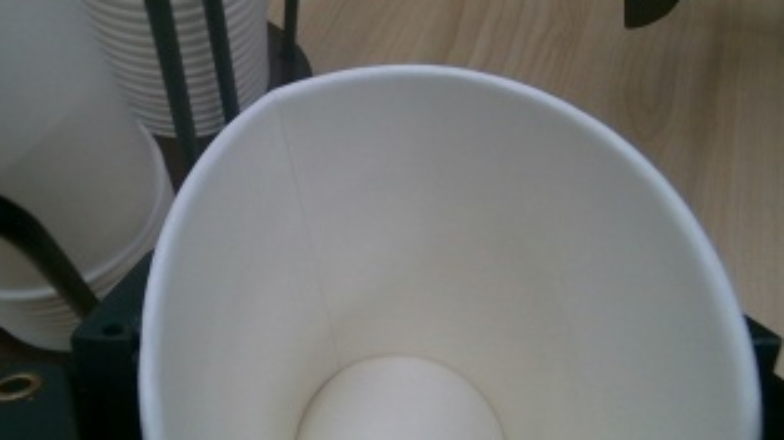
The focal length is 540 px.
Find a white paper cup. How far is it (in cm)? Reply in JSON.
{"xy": [445, 328], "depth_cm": 12.1}
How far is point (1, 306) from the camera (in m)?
0.156
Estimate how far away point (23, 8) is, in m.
0.103
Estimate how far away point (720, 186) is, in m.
0.270
